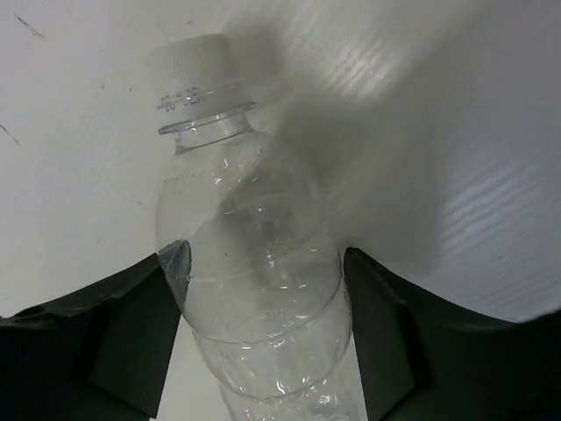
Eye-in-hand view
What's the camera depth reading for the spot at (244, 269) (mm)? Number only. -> 126
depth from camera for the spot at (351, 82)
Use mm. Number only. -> 124
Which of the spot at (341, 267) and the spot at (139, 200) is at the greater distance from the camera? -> spot at (139, 200)
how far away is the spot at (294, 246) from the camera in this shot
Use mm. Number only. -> 132
